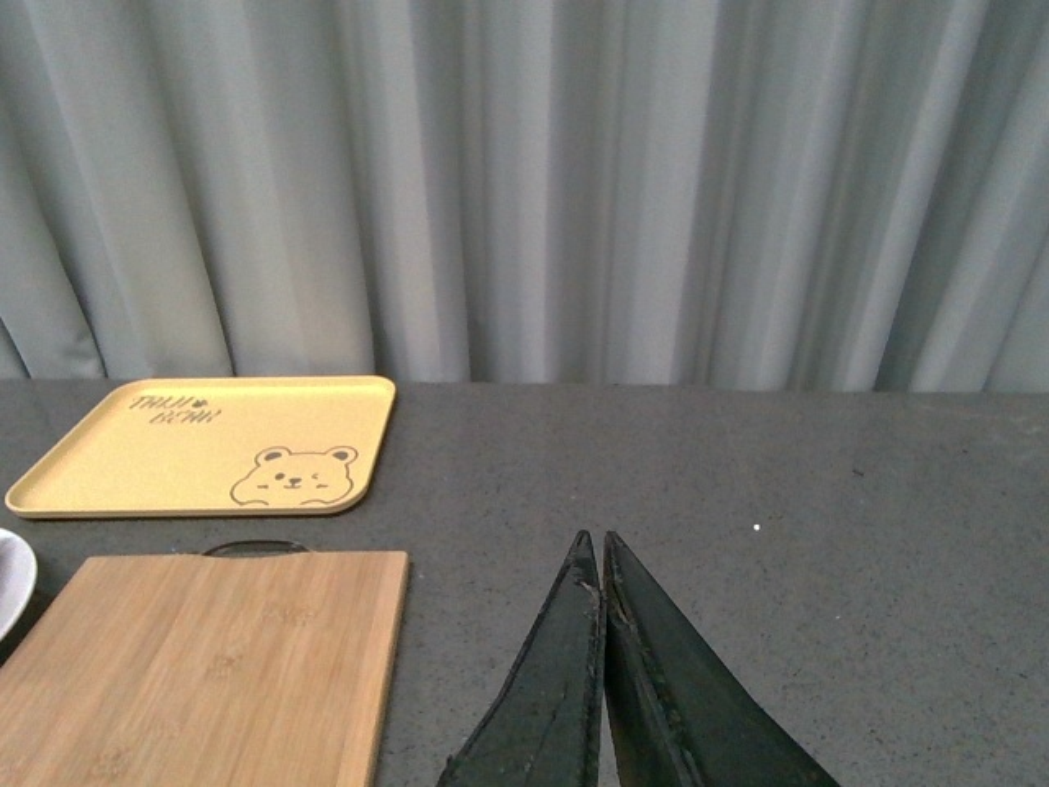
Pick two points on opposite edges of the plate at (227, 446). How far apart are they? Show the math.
Real size: about 31.0 cm
Edge pixels: (50, 449), (378, 445)
Size in the image = sqrt((378 - 50)^2 + (449 - 445)^2) = 328 px
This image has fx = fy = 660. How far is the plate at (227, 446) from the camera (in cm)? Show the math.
Distance from the camera = focal length * real size / size in the image = 660 * 31.0 / 328 = 62.4 cm
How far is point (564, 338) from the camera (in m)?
0.744
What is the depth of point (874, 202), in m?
0.652
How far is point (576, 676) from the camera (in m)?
0.069
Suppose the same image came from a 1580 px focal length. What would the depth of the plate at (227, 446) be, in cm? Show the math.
Distance from the camera = focal length * real size / size in the image = 1580 * 31.0 / 328 = 149.3 cm
